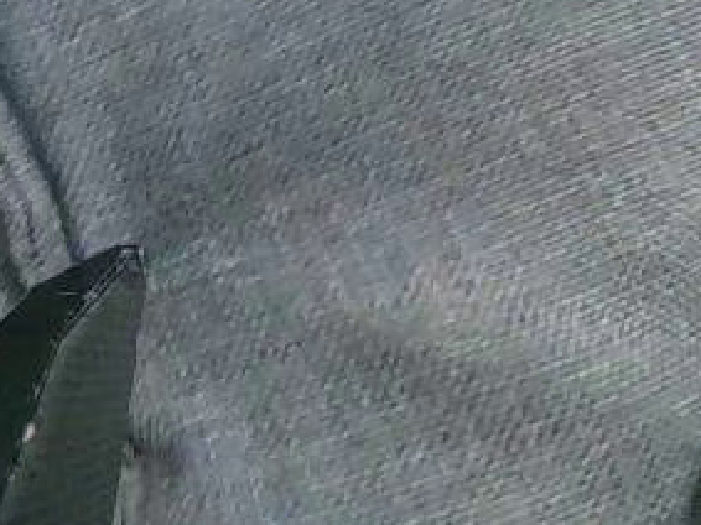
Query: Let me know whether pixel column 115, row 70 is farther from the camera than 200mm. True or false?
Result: false
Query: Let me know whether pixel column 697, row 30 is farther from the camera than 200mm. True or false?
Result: false
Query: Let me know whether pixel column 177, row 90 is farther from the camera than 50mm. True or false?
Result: true
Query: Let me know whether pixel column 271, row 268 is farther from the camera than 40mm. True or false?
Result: true
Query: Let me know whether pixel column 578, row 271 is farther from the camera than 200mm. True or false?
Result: false
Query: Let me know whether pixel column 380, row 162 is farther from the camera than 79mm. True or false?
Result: true
